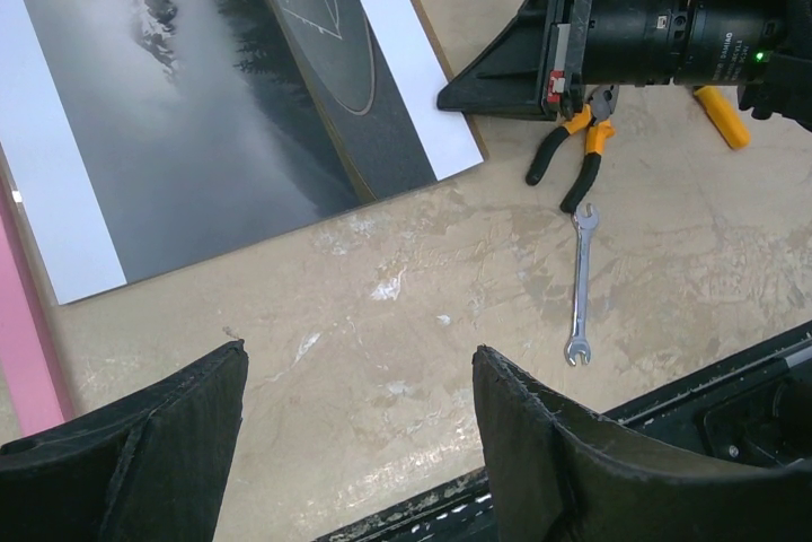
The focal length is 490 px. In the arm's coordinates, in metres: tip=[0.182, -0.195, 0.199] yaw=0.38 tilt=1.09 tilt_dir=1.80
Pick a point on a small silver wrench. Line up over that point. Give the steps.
Small silver wrench: at (587, 223)
Where the gripper would land: (293, 371)
Offset right in the image ~ 0.237 m
Offset up in the image ~ 0.125 m
Image right, in the arm's axes = (cos(yaw), sin(yaw)) = (cos(0.38), sin(0.38)) = (0.929, 0.371)
Image up, in the arm's axes = (-sin(yaw), cos(yaw)) = (-0.371, 0.929)
Move = offset right * image right + offset up * image up = 0.237 * (0.929, 0.371) + 0.125 * (-0.371, 0.929) = (0.174, 0.204) m
Target = tip + move = (0.182, -0.195) + (0.174, 0.204) = (0.356, 0.009) m
Distance to move = sqrt(0.174**2 + 0.204**2) = 0.268 m
Lined up before the move (within 0.02 m)? 0.268 >= 0.02, so no
